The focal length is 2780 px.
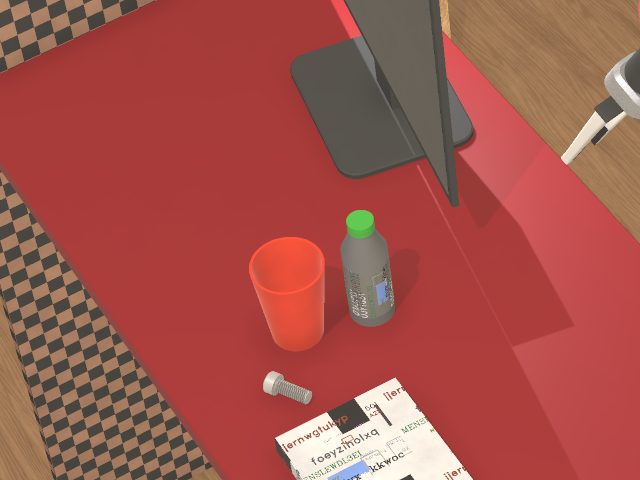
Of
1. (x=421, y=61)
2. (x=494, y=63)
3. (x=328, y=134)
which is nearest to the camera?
(x=421, y=61)

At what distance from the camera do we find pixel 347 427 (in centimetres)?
298.9

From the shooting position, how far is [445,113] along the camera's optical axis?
298.9 centimetres

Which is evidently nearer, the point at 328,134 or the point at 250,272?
the point at 250,272

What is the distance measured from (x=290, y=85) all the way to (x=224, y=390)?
18.55 inches

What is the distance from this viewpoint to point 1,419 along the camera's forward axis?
4277mm

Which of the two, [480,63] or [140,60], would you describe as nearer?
[140,60]

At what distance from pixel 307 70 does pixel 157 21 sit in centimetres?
22.2

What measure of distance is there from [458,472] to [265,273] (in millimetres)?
324

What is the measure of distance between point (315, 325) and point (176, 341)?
0.544 ft

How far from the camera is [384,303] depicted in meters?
3.086

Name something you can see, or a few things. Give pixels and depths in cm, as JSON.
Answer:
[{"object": "cup", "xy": [291, 290], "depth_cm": 310.7}, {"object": "monitor", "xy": [386, 93], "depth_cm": 331.6}]

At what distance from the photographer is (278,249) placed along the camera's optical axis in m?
3.064

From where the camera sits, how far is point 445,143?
3.026m

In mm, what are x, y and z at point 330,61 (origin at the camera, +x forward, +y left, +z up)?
(3379, -13, 217)

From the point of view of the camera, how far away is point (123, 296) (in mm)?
3176

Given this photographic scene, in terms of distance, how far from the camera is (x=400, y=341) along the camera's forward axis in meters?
3.089

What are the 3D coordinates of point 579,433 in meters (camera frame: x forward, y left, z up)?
(2.979, -0.278, -0.207)
